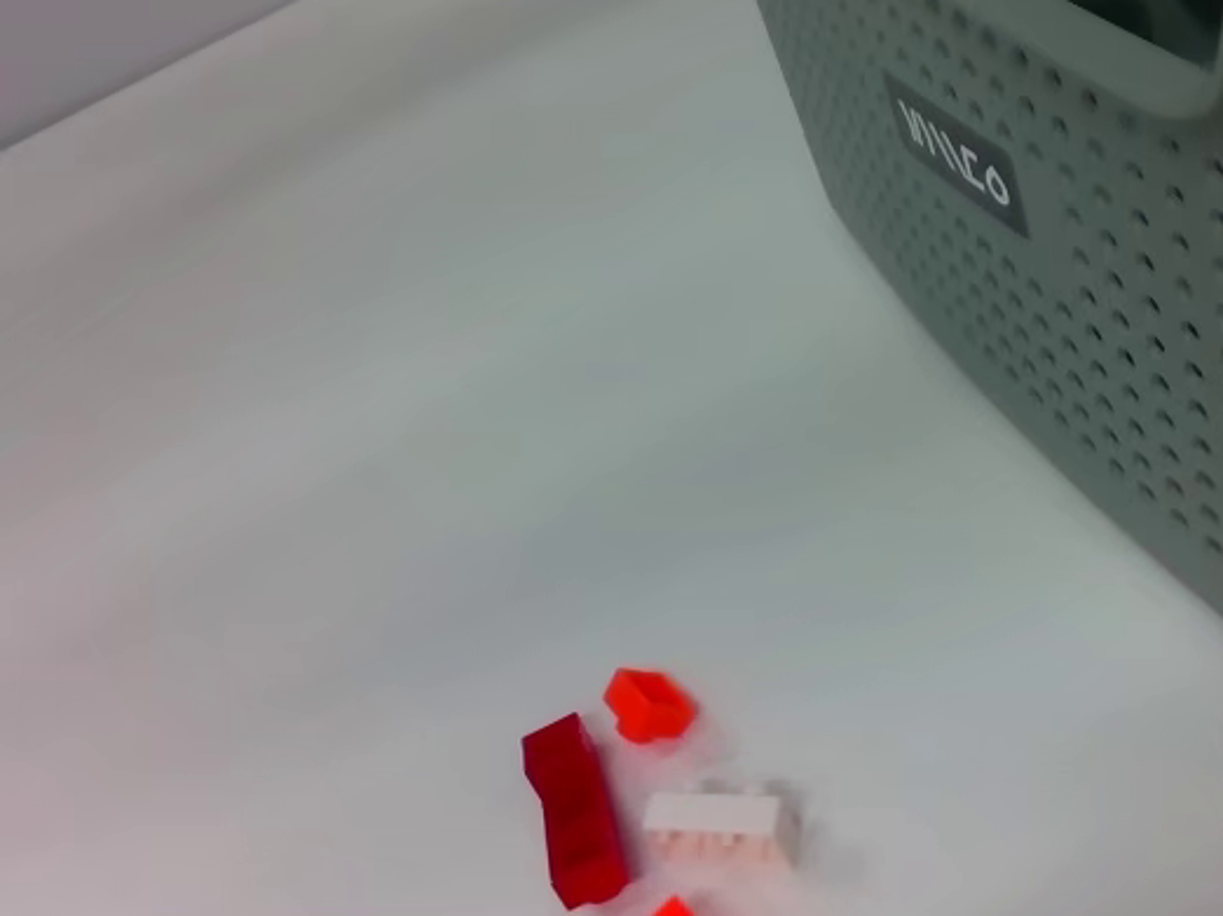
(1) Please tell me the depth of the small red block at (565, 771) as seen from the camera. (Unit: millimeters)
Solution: 334 millimeters.
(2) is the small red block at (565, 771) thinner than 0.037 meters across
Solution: Yes.
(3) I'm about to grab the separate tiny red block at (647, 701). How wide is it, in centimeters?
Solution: 2.1 centimeters.
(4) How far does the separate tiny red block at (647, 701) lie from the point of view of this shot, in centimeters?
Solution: 33.7 centimeters.
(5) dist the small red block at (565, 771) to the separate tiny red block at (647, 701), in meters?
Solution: 0.025 meters.
